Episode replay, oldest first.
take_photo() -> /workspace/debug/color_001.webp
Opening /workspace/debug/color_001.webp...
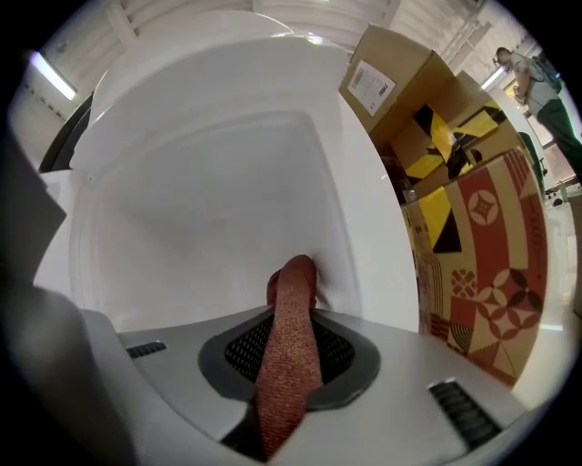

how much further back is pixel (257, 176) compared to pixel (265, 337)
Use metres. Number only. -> 0.073
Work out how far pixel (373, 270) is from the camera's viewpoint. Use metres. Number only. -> 0.063
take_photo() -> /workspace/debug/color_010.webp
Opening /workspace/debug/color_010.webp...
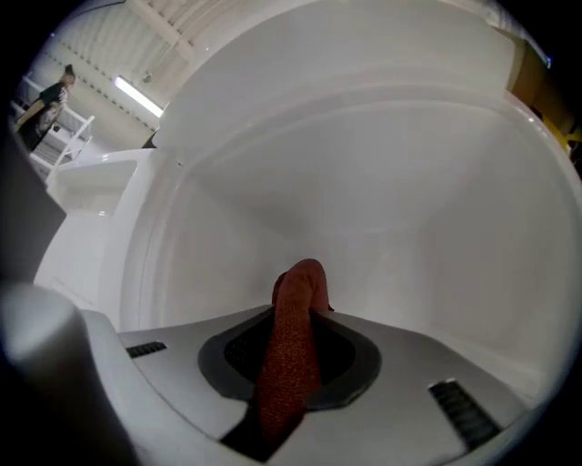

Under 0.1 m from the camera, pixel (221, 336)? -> Yes.
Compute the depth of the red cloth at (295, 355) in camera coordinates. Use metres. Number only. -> 0.061
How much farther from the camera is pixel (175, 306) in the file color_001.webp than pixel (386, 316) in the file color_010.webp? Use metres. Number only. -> 0.053
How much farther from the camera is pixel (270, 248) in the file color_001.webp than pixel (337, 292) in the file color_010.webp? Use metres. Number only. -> 0.061
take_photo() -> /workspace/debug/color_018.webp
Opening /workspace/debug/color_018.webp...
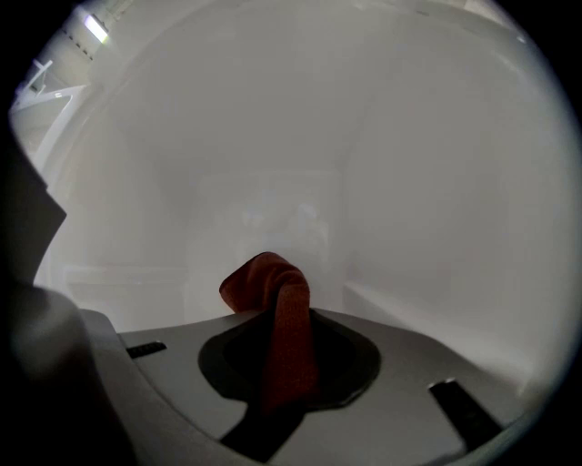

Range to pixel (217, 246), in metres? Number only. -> 0.158
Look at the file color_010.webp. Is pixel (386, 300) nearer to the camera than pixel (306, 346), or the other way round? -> pixel (306, 346)
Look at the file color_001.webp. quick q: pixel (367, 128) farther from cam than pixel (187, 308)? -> Yes.
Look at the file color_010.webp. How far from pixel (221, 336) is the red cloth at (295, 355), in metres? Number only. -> 0.041
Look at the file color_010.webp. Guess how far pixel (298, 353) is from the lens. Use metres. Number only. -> 0.062
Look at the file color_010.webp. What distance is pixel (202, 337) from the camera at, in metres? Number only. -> 0.053
